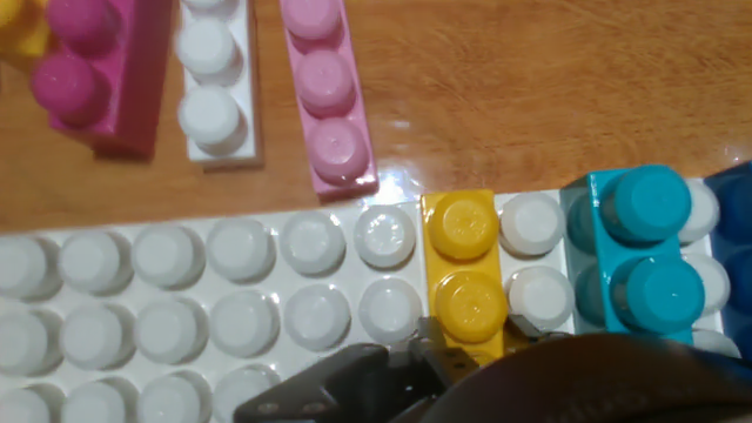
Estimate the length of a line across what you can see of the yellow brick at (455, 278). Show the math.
True span ≈ 2.9 cm
Edge pixels: (428, 281), (499, 275)
Span in the image = √((499 - 428)² + (281 - 275)²) = 71 px
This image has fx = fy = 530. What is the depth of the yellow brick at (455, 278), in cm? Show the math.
Depth = focal length · true span / span in the image = 530 · 2.9 / 71 = 21.6 cm
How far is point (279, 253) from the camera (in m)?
0.237
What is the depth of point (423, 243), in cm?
22.4
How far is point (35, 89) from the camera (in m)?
0.217
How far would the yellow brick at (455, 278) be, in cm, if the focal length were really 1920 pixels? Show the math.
Depth = focal length · true span / span in the image = 1920 · 2.9 / 71 = 78.4 cm
